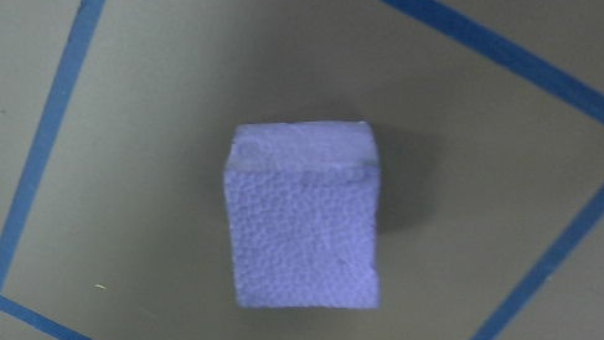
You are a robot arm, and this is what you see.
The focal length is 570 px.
Any idea how wide the purple block is, in mm? Just the number. 53
Tell me the distance from the viewpoint to the purple block. Measure in mm. Just the number. 206
